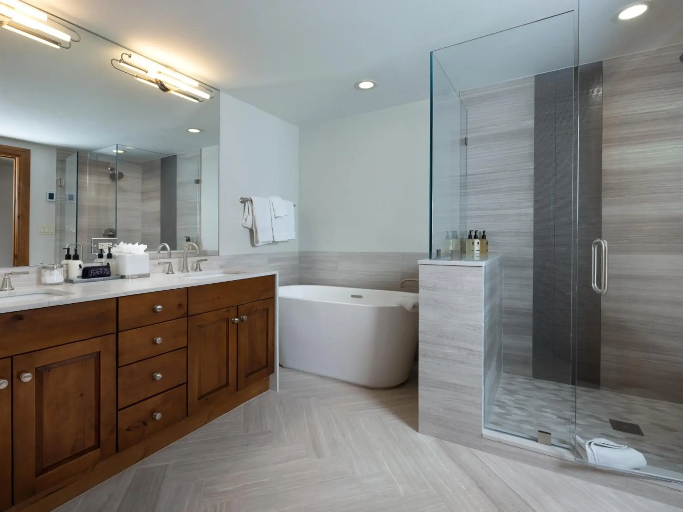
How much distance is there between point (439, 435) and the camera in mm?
1886

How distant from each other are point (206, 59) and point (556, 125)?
7.60 feet

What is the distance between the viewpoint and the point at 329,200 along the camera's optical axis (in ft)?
11.5

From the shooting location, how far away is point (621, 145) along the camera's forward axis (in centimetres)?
214

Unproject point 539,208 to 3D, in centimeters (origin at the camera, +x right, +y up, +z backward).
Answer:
(134, 32, -231)

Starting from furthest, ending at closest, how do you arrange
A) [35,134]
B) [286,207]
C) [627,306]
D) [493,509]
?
[286,207], [627,306], [35,134], [493,509]

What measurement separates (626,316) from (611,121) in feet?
4.07

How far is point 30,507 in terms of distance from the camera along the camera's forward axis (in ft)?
4.29

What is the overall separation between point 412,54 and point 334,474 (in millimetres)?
2462

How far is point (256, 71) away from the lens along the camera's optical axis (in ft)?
8.03

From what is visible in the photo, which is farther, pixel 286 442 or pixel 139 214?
pixel 139 214

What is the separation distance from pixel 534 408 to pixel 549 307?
0.61m

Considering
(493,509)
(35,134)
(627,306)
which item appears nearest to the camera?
(493,509)

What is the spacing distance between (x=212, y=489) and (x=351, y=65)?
2569 mm

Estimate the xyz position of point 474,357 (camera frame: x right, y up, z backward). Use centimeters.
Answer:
(69, -53, -177)

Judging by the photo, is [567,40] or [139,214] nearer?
[567,40]

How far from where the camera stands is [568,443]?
167 centimetres

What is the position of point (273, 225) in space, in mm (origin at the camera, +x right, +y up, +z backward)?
(-622, 284, -3172)

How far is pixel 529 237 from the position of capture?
7.70 feet

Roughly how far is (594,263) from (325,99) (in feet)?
7.70

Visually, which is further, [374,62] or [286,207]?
[286,207]

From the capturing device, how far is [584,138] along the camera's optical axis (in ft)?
6.90

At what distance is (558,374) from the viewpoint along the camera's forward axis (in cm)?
211
